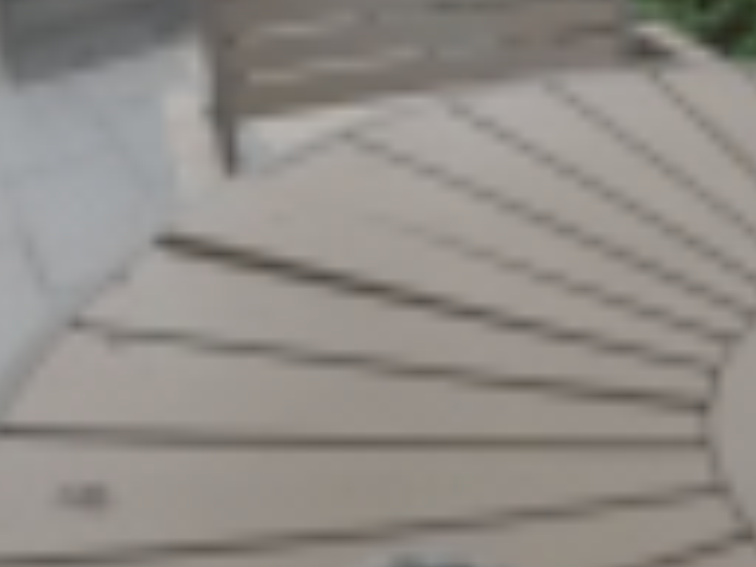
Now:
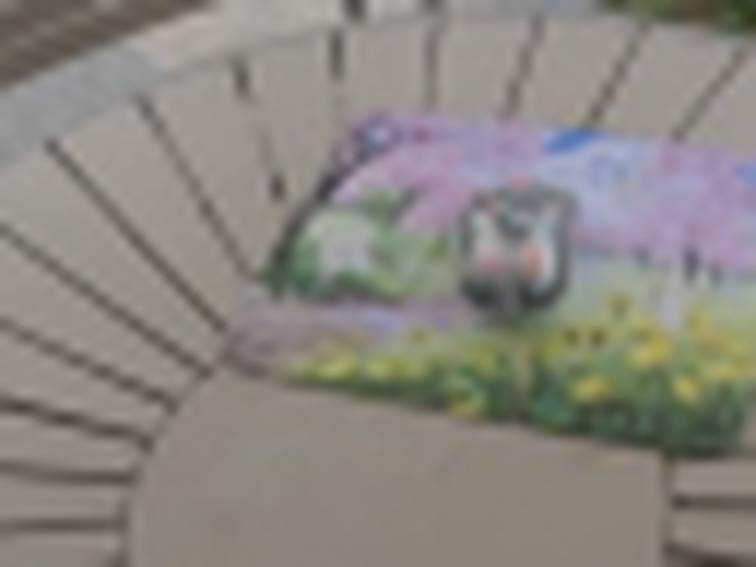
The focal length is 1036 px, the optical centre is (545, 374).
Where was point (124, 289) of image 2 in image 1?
[614, 233]
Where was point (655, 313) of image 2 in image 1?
out of view
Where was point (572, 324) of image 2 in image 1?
out of view
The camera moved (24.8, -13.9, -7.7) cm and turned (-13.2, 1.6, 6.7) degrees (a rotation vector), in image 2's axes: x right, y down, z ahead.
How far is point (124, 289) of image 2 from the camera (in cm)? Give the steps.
Match in image 1: (614, 233)
Lens distortion: too large to triangulate
Estimated depth ~ 56.1 cm
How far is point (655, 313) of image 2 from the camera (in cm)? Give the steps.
Match in image 1: out of view, so can't triangulate
Estimated depth ~ 52.6 cm
